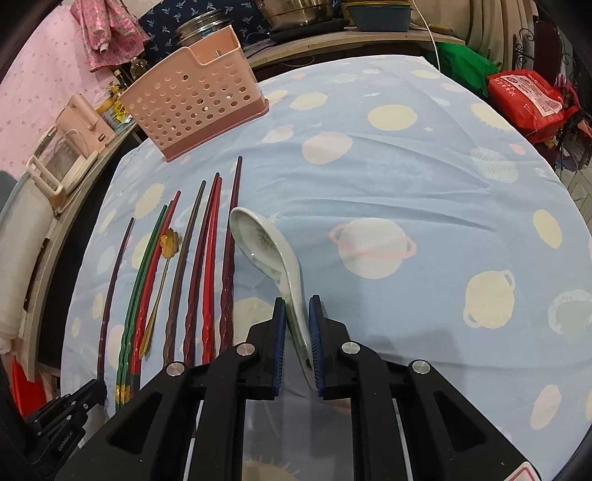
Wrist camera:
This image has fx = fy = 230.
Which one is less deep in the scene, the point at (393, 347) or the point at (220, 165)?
the point at (393, 347)
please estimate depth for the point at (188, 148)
approx. 29.8 centimetres
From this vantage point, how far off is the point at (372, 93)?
approx. 23.1 centimetres
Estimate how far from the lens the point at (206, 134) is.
approx. 28.5 centimetres
